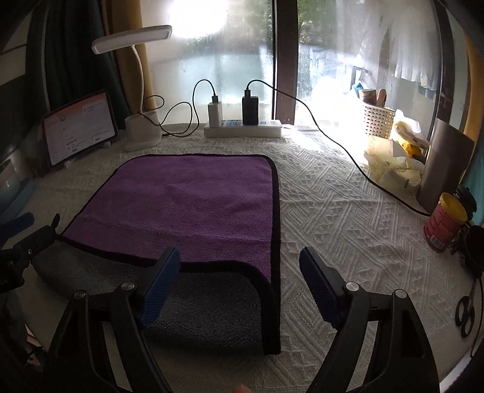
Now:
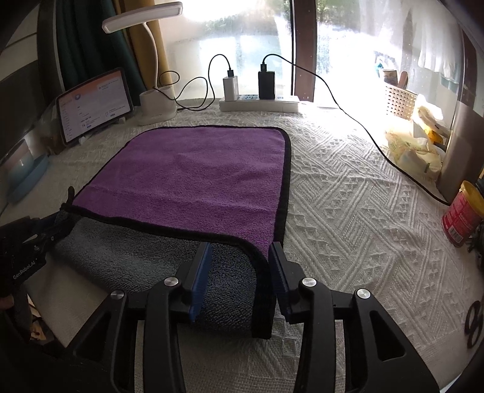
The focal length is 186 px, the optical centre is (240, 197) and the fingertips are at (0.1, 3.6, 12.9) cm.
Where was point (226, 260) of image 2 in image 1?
[229, 287]
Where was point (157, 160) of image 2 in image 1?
[148, 191]
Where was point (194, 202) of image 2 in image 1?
[192, 236]
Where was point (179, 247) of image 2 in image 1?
[184, 280]
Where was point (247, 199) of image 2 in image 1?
[243, 231]
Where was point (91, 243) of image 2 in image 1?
[92, 278]
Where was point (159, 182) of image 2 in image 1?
[153, 214]
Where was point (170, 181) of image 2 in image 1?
[165, 214]
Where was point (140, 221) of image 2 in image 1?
[140, 256]
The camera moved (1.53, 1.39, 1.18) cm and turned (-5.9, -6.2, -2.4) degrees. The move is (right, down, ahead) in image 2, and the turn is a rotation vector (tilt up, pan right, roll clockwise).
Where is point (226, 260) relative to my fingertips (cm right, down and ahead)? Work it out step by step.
Match in image 1: (229, 287)
Lens distortion: small
Corrected for the turn = (229, 287) rotated by (5.9, 6.2, 2.4) degrees = (246, 264)
Shift in x = 246 - 226 = 20 px
Pixels from centre = 246 - 240 = 6 px
Depth = (focal length · move right - pixels from centre · move ahead) / shift = (186 · 1.53 - 6 · 1.18) / 20 = (284.58 - 7.08) / 20 = 277.5 / 20 = 13.9 cm
Right of the camera ≈ -1.0 cm
Down from the camera ≈ 4.9 cm
Offset = (right, down, depth) - fingertips = (-1.0, 4.9, 13.9) - (0.1, 3.6, 12.9) = (-1.1, 1.3, 1.0) cm
Would closing now pinch that exact spot? maybe
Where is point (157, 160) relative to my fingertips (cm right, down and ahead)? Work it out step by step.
Match in image 1: (148, 191)
Lens distortion: small
Corrected for the turn = (148, 191) rotated by (5.9, 6.2, 2.4) degrees = (172, 169)
Shift in x = 172 - 157 = 15 px
Pixels from centre = 172 - 240 = -68 px
Depth = (focal length · move right - pixels from centre · move ahead) / shift = (186 · 1.53 - (-68) · 1.18) / 15 = (284.58 - (-80.24)) / 15 = 364.82 / 15 = 24.3 cm
Right of the camera ≈ -11.8 cm
Down from the camera ≈ -5.3 cm
Offset = (right, down, depth) - fingertips = (-11.8, -5.3, 24.3) - (0.1, 3.6, 12.9) = (-11.9, -8.9, 11.4) cm
Would closing now pinch that exact spot? no
